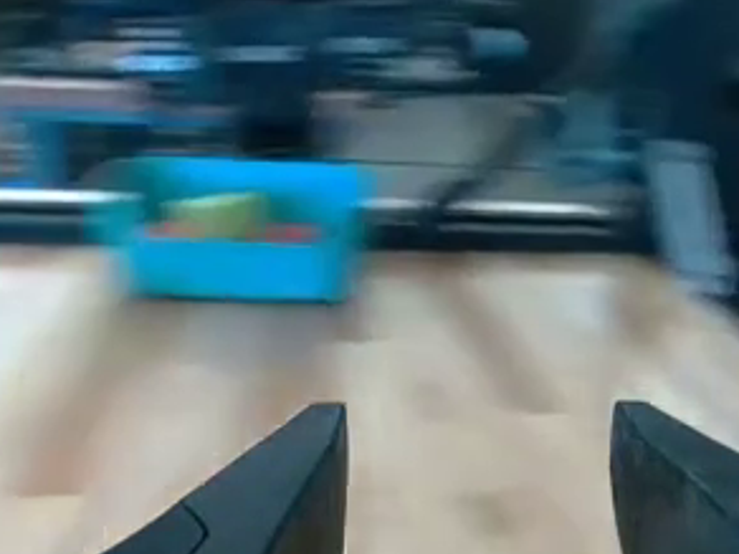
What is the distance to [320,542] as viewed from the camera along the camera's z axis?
85 millimetres

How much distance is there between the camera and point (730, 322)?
0.626m

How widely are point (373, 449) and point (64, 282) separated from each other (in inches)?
13.03

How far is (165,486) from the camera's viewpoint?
401 millimetres

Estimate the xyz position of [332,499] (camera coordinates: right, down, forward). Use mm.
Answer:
(-4, 24, 90)

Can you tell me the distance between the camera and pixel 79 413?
463mm

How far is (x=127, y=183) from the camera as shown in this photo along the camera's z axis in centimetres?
67.7

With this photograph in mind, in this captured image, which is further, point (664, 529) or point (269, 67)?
point (269, 67)

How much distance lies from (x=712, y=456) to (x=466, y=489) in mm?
333

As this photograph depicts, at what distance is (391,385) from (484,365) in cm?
6.9

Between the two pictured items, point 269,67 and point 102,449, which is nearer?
point 102,449

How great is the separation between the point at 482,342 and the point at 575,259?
22.2 centimetres

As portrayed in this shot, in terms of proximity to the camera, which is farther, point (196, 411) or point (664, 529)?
point (196, 411)

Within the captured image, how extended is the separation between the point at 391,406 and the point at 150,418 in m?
0.136

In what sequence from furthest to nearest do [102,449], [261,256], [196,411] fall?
[261,256], [196,411], [102,449]

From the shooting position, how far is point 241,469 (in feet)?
0.273

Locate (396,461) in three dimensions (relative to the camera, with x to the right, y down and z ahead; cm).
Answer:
(1.4, 9.7, 42.9)

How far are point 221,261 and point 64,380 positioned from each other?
15.0 centimetres

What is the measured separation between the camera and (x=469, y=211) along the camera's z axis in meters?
0.788

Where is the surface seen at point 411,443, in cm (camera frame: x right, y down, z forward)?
(2.3, 9.1, 44.5)

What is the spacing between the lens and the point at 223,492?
3.04 inches

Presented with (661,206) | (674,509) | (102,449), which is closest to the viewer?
(674,509)

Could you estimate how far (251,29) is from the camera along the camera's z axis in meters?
0.593
